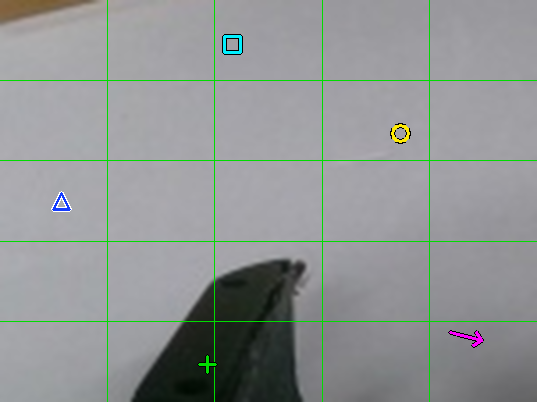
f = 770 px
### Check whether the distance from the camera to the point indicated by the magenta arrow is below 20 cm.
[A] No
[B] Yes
B

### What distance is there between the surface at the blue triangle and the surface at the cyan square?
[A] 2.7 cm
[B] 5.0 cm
B

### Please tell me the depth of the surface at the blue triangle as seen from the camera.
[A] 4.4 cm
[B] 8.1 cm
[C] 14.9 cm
C

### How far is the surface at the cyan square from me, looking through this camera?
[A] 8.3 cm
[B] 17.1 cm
B

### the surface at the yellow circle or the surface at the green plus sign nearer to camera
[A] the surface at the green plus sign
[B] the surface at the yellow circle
A

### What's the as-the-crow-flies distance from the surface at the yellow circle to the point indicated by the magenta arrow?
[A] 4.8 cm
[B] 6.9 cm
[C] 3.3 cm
A

